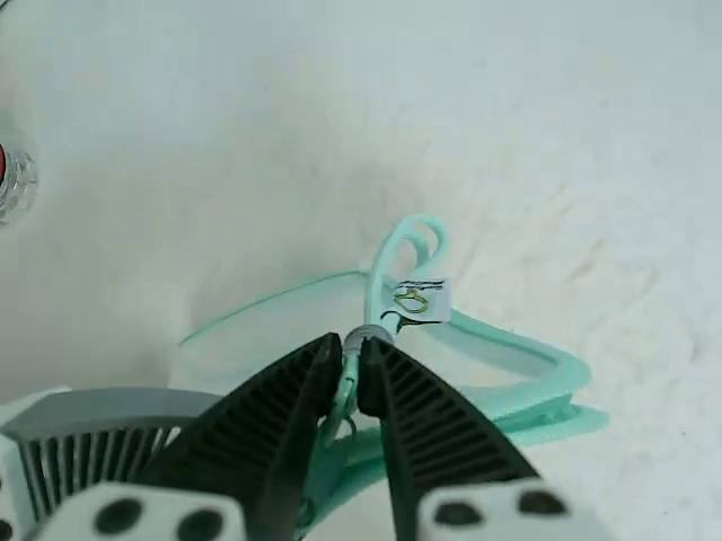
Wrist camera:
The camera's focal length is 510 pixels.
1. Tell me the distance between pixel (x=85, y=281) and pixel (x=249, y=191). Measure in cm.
12.0 centimeters
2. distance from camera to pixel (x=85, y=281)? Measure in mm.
328 millimeters
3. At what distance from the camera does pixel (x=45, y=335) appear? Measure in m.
0.324 meters
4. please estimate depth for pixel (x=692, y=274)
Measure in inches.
12.1 inches
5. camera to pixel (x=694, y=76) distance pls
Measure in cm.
32.3 centimeters
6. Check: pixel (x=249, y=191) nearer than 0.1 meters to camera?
nope
